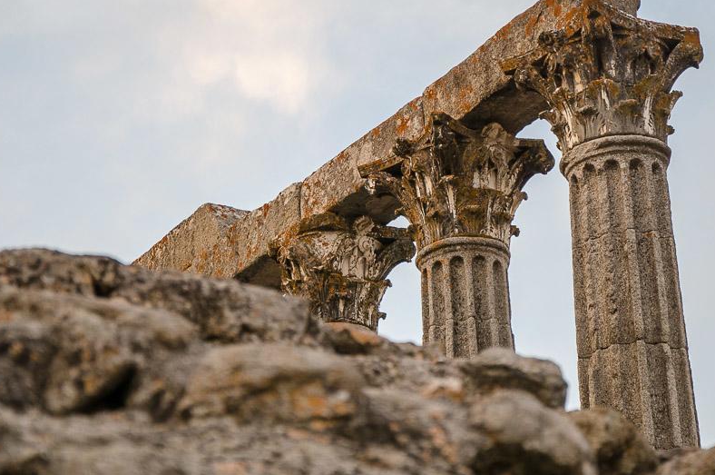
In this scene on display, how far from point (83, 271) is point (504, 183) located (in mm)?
10609

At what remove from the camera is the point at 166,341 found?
10.3 feet

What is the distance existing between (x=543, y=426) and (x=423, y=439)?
0.33 m

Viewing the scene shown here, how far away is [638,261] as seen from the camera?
32.7 feet

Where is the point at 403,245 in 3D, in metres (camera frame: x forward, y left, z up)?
(17.05, -0.66, -0.12)

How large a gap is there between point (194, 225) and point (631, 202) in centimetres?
1145

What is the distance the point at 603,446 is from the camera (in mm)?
4008

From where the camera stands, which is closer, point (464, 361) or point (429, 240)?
point (464, 361)

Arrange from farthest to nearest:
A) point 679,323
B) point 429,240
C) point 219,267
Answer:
point 219,267 > point 429,240 > point 679,323

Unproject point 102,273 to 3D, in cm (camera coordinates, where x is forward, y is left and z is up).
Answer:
(357, 77, -11)

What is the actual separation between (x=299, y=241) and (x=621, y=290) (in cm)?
739

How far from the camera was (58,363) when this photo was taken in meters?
2.93

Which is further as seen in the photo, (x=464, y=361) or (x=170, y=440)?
(x=464, y=361)

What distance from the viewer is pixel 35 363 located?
9.54ft

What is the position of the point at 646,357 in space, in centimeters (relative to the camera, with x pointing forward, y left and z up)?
(960, -236, -98)

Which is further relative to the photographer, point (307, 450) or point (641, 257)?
point (641, 257)

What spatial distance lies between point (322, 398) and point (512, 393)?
0.61m

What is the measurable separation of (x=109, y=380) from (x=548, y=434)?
118cm

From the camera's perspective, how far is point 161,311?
3399 mm

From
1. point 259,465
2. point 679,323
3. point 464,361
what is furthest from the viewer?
point 679,323

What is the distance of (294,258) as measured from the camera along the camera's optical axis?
657 inches

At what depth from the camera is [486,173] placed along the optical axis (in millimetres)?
13716

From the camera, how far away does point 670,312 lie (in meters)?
9.81
